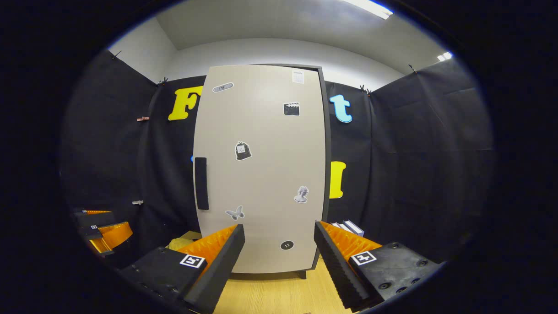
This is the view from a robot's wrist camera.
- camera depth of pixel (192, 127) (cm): 87
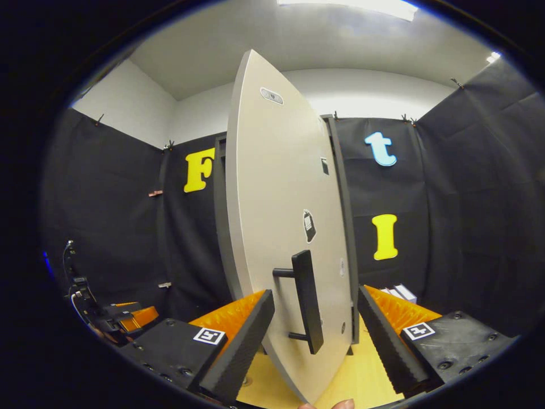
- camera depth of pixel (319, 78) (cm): 127
